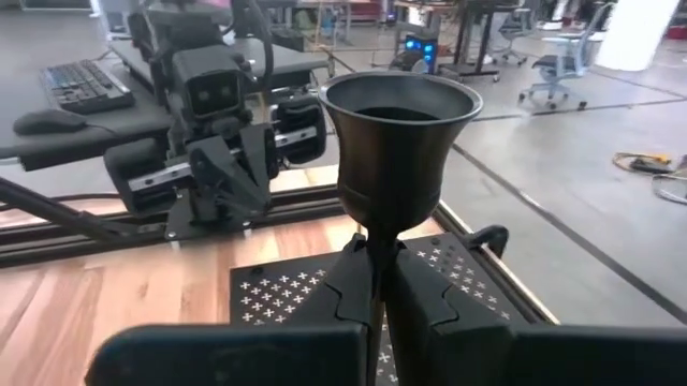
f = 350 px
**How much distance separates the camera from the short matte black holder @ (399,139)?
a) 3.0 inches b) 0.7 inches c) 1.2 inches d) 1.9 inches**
a)

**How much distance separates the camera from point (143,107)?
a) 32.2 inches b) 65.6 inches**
a)

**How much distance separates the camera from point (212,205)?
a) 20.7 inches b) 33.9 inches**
a)

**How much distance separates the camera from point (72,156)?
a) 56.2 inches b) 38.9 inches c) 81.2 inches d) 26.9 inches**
d)

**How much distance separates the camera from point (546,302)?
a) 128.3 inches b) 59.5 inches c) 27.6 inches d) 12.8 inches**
b)

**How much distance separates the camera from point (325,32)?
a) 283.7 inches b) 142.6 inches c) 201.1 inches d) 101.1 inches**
c)

